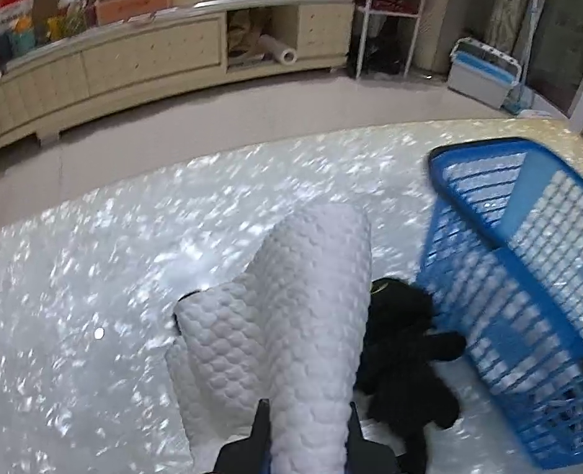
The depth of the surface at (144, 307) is 30.7cm.
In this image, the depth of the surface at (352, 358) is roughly 10.2cm.
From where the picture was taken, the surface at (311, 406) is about 8.8cm away.
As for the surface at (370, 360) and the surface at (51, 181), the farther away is the surface at (51, 181).
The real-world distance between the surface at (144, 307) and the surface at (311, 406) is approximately 25.6cm.
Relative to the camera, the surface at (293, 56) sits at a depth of 153.4cm.
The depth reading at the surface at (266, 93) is 149.3cm.
